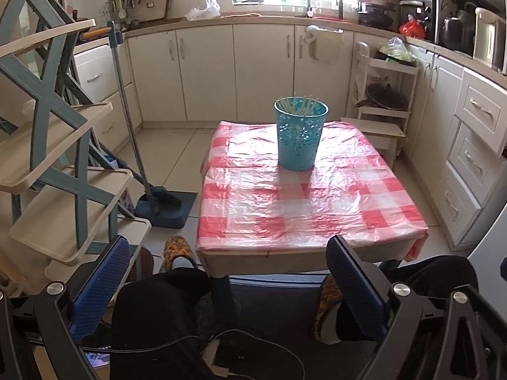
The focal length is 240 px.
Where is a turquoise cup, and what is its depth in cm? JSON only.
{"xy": [300, 135], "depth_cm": 54.1}
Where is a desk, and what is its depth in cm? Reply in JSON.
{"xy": [307, 224], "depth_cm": 45.7}
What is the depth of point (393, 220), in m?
0.43
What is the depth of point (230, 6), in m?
1.64
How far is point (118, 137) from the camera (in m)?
1.53
